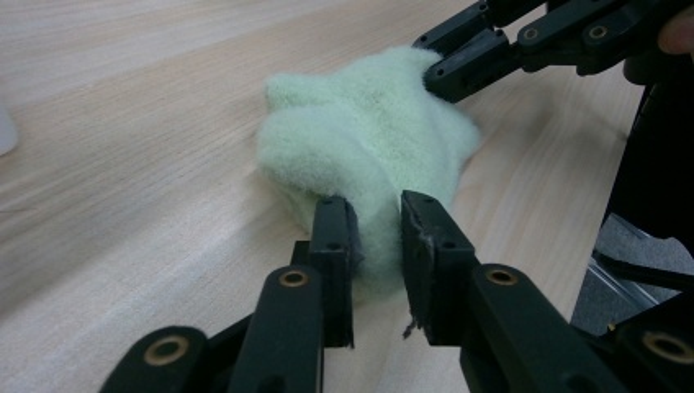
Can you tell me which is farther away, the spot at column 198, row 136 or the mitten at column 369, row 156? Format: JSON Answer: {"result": "spot at column 198, row 136"}
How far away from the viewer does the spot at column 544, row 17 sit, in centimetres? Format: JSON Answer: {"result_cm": 13.6}
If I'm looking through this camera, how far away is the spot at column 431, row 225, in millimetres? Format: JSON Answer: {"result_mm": 82}
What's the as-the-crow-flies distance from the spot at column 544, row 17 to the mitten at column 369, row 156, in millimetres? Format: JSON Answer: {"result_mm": 97}
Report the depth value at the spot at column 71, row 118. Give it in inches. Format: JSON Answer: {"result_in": 4.5}
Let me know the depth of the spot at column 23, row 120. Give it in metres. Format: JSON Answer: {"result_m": 0.110}
